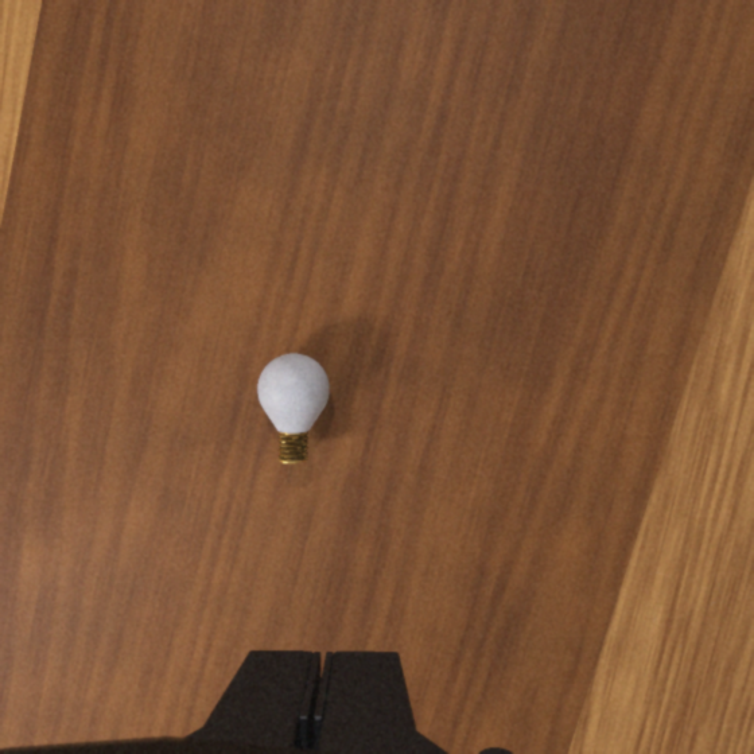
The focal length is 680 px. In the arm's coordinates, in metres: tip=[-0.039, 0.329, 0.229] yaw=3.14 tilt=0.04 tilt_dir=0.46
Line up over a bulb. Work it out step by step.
Bulb: pixel (294, 401)
Spot straight below the gripper: (387, 435)
Offset right in the image: about -0.038 m
Offset up in the image: about 0.020 m
Image right, in the arm's axes = (cos(yaw), sin(yaw)) = (cos(3.14), sin(3.14)) = (-1.000, 0.002)
Image up, in the arm's axes = (-sin(yaw), cos(yaw)) = (-0.002, -1.000)
Move = offset right * image right + offset up * image up = -0.038 * (-1.000, 0.002) + 0.020 * (-0.002, -1.000) = (0.038, -0.020) m
New position = tip + move = (-0.039, 0.329) + (0.038, -0.020) = (-0.001, 0.309) m
Distance to move = sqrt(0.038^2 + (-0.020)^2) = 0.043 m
Lined up to begin with (within 0.02 m)? 0.043 >= 0.02, so no
